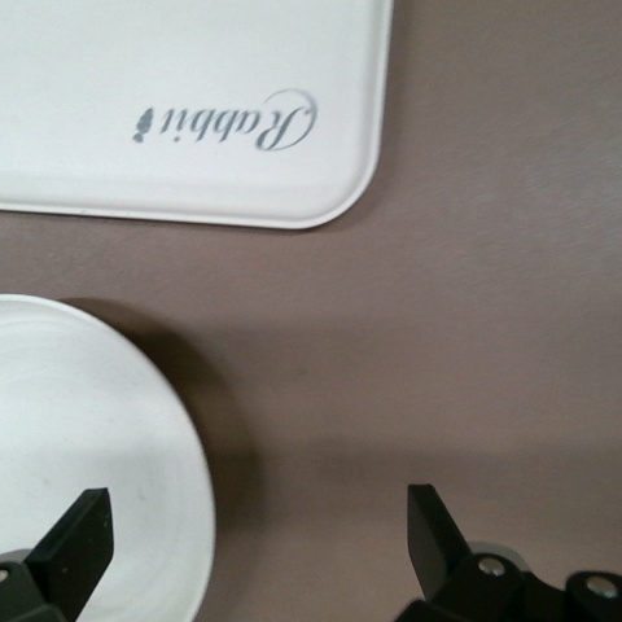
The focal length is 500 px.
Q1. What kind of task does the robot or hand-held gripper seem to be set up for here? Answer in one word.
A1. Manipulation

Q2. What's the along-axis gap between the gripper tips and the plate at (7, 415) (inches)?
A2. 4 inches ahead.

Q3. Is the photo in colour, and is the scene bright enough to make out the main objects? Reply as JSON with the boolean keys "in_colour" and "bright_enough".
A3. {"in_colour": true, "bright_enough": true}

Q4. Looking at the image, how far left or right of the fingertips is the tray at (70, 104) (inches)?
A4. Around 4 inches left.

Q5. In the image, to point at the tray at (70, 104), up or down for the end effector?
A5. Head up to aim at the tray at (70, 104).

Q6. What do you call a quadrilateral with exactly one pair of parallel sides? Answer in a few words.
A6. A trapezoid (or trapezium)

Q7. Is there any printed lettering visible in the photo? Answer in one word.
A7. Yes

